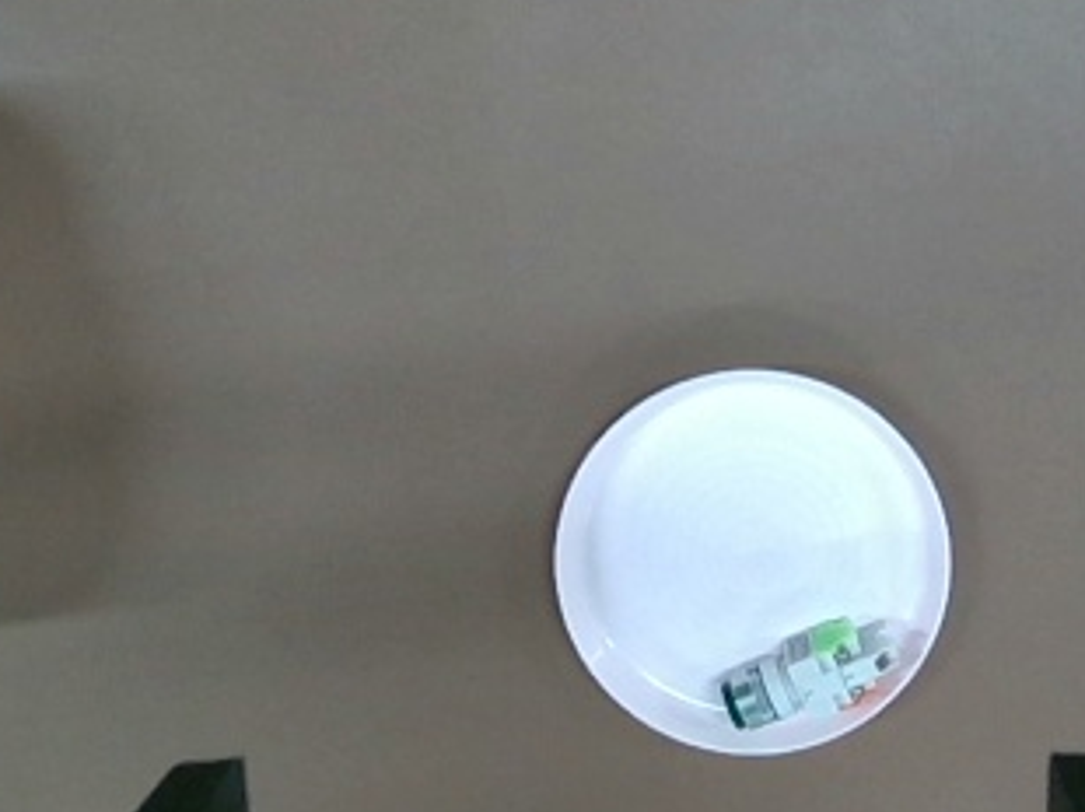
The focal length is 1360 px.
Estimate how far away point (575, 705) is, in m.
0.657
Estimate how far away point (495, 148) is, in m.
0.631
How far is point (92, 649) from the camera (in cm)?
65.9
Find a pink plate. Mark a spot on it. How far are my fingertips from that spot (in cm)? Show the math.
Where the fingertips would meet: at (650, 782), depth: about 16.4 cm
Pink plate: at (659, 491), depth: about 64.1 cm
Ahead = object depth - fingertip depth = 64.1 - 16.4 = 47.7 cm
Right of the fingertips: about -2.7 cm
Down from the fingertips: about 3.6 cm
Straight-line distance = sqrt(ahead^2 + right^2 + down^2) = sqrt(47.7^2 + (-2.7)^2 + 3.6^2) = 47.9 cm
